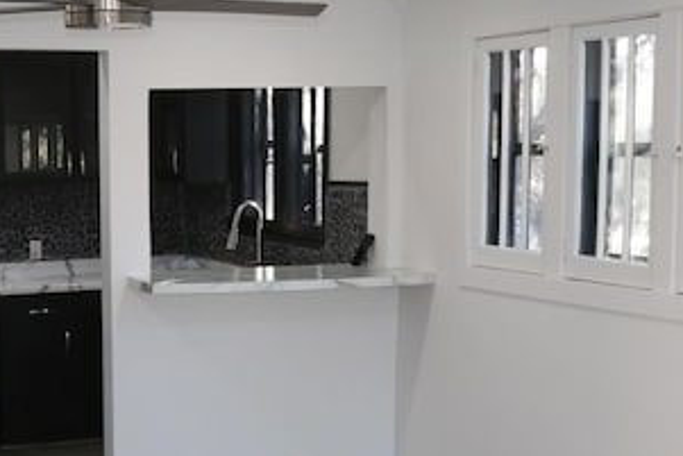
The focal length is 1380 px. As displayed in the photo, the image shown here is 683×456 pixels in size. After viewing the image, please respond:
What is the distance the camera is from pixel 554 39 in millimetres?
5033

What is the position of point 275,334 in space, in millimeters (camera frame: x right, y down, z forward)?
(-279, 452, 5843)

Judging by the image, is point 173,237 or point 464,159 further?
point 173,237

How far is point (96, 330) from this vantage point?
7.49 m

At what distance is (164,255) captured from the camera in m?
8.24

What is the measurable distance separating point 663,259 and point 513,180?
97 cm

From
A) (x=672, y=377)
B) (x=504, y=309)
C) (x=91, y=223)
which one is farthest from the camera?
(x=91, y=223)

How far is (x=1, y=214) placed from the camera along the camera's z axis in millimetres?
7802

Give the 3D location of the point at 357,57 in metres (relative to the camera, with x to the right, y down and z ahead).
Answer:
(0.06, -0.72, 5.91)

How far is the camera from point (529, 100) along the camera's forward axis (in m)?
5.24

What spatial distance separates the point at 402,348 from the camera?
6.02 metres

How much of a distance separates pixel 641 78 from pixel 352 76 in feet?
5.12

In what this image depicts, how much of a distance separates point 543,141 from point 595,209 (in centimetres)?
38

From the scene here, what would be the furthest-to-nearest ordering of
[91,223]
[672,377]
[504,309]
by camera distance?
[91,223] → [504,309] → [672,377]

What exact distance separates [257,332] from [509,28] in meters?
1.63

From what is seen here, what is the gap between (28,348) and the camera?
7325 millimetres

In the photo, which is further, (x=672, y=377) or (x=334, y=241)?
(x=334, y=241)

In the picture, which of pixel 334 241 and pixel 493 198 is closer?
pixel 493 198

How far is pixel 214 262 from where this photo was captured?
7.84 m

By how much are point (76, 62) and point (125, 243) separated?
2.29m

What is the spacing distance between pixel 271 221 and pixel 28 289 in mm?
1353

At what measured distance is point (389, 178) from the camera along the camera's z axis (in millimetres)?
5994

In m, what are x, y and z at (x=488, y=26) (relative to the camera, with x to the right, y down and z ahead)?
(0.56, -0.77, 5.37)
